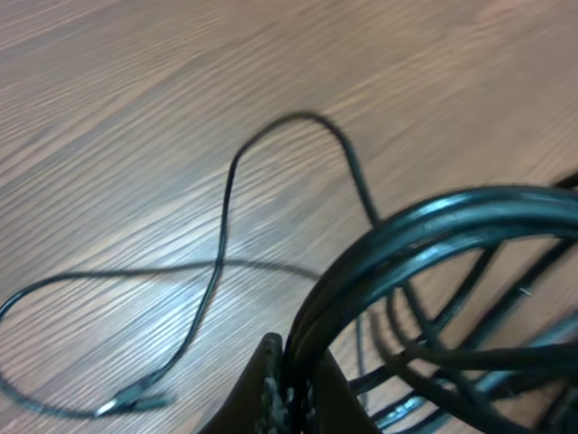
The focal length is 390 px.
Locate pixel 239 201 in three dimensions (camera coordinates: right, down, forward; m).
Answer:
(-0.047, -0.014, 0.371)

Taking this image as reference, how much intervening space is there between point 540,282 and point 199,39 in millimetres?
446

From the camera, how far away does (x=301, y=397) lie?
3.21 inches

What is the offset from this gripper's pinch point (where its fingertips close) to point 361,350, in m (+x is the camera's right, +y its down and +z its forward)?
(0.063, 0.084, 0.250)

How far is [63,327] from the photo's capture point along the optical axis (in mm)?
311

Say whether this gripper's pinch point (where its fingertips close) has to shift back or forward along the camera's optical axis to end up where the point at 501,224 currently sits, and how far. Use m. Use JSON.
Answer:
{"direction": "back", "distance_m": 0.018}

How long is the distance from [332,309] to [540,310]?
403 mm

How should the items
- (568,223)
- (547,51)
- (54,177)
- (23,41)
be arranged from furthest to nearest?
1. (547,51)
2. (23,41)
3. (54,177)
4. (568,223)

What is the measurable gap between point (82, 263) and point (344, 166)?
10.15 inches

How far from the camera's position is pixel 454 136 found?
0.444m

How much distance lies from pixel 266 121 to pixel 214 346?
224 mm

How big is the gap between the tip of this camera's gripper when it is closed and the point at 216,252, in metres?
0.265

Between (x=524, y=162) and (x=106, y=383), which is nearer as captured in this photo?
(x=106, y=383)

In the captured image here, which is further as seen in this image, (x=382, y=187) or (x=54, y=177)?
(x=382, y=187)

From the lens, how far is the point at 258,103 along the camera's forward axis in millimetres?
410

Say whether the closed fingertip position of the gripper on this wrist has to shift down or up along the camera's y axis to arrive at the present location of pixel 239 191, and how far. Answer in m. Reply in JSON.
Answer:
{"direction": "up", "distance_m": 0.058}

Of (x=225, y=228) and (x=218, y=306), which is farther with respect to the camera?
(x=225, y=228)

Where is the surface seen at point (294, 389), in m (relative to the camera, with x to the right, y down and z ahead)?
(0.001, 0.036, 0.082)

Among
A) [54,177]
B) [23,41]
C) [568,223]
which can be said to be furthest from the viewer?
[23,41]

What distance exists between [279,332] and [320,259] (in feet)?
0.248

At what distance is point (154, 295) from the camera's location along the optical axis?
0.330 meters

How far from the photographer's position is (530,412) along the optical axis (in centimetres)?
35.4

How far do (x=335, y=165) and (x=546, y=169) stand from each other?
26.3 cm

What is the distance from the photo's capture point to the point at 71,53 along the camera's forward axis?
0.390 metres

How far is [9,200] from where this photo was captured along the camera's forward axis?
0.334m

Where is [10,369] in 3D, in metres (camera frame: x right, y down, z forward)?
(-0.208, 0.114, 0.295)

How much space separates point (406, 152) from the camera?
1.392ft
